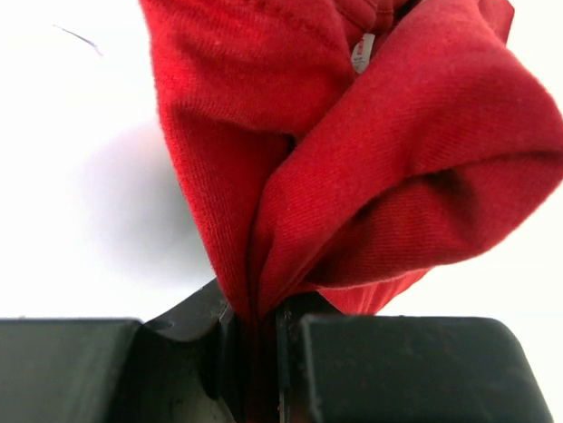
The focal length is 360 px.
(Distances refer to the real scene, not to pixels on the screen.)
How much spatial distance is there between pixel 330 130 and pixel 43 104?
419mm

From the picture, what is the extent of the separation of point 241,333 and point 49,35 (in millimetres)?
414

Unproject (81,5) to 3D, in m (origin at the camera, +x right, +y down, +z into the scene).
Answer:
(-0.191, -0.195, 0.334)

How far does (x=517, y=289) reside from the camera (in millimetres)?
327

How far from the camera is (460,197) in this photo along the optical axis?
0.293ft

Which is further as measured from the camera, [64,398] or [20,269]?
[20,269]

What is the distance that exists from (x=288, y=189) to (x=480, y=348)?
5.9 centimetres

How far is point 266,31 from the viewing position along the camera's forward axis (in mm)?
81

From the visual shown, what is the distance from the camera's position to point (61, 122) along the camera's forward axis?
15.78 inches

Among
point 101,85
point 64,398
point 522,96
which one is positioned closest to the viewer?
point 64,398

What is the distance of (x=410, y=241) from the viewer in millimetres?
90

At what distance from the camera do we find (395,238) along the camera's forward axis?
0.091 meters

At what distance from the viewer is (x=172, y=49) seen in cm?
7.4

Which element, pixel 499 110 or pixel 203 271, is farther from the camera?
pixel 203 271

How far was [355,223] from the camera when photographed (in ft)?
0.311

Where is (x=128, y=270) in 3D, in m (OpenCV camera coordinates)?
(-0.194, 0.075, 0.444)

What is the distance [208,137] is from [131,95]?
46.8cm
